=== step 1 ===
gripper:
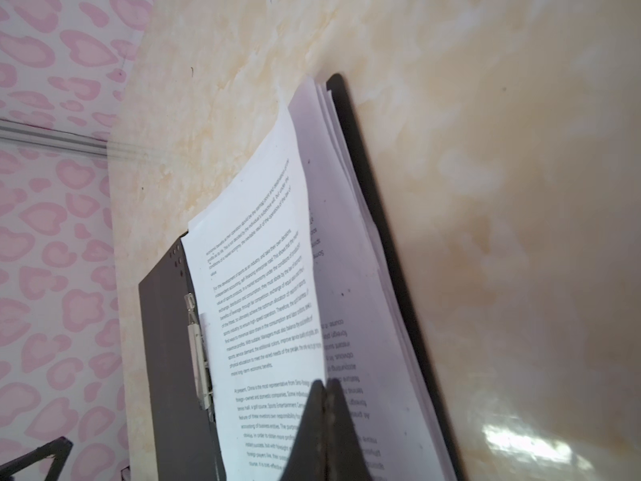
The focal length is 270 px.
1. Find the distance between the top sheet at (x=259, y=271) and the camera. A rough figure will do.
It's about 201 millimeters away.
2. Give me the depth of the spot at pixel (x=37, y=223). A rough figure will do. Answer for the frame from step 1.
610 millimeters or so.
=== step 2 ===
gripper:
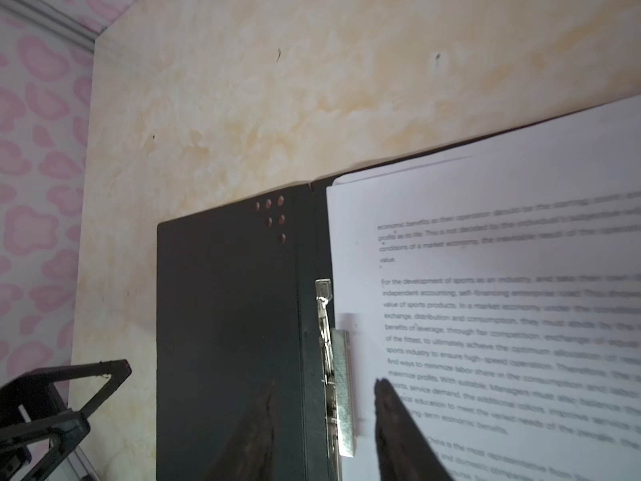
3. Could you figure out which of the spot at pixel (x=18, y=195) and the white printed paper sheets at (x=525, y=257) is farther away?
It's the spot at pixel (x=18, y=195).
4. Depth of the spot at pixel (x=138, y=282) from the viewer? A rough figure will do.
It's 377 millimeters away.
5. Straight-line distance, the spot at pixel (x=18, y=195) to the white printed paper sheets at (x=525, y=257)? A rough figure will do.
Approximately 782 millimeters.
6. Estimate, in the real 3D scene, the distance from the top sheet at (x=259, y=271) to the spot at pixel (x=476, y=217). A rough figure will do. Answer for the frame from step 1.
147 millimeters
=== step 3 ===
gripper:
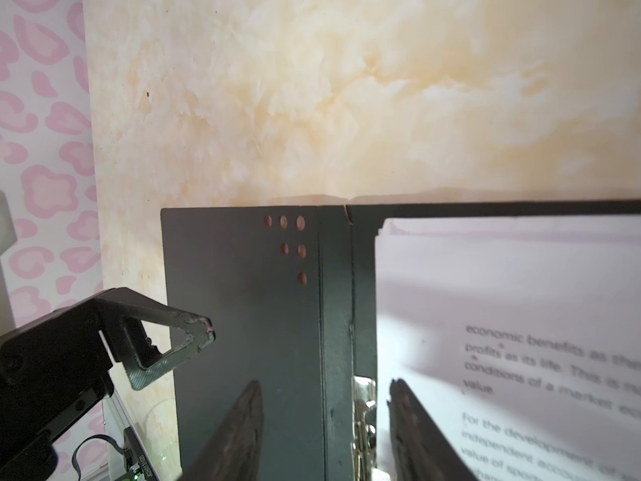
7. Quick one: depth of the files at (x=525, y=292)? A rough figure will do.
The files at (x=525, y=292) sits about 89 millimeters away.
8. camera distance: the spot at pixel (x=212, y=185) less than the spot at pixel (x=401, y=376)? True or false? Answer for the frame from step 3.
False.
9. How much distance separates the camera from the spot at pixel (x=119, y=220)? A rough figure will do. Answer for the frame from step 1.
Its depth is about 577 millimeters.
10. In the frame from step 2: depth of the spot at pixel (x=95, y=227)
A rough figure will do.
It's 481 millimeters away.
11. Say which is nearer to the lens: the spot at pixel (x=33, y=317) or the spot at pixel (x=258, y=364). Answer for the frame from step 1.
The nearer one is the spot at pixel (x=258, y=364).
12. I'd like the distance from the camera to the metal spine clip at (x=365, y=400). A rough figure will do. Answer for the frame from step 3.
That's 133 millimeters.
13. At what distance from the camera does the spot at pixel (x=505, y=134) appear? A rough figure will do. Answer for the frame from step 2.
The depth is 143 millimeters.
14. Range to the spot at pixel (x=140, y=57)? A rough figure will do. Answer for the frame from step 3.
Approximately 297 millimeters.
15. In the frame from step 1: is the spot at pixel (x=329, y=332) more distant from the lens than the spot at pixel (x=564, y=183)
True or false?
True.
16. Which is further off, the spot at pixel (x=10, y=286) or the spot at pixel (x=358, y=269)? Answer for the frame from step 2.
Probably the spot at pixel (x=10, y=286).
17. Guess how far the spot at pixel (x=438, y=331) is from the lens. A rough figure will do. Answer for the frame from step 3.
I'd estimate 107 millimeters.
